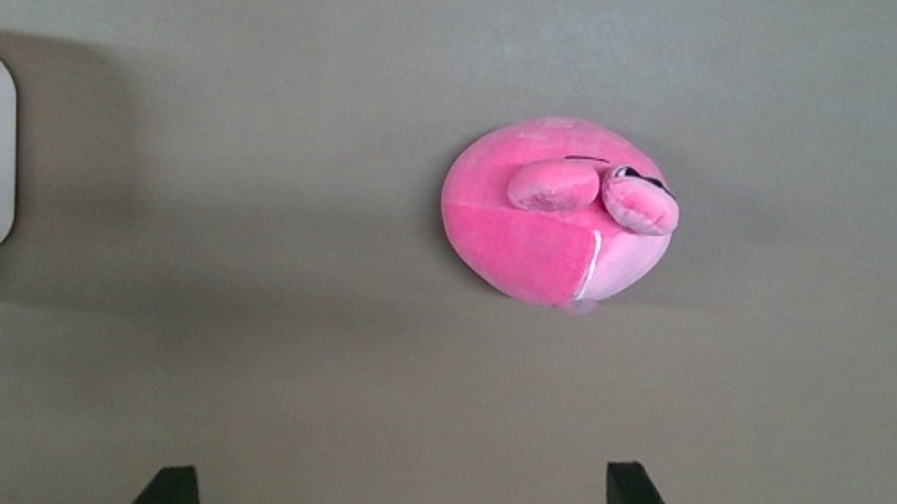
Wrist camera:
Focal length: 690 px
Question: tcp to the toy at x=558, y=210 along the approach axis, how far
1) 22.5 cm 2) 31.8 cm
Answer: 2)

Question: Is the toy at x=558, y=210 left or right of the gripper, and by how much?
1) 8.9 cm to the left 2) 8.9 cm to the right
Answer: 2)

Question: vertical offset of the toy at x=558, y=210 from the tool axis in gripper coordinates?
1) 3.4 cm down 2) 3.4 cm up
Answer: 2)

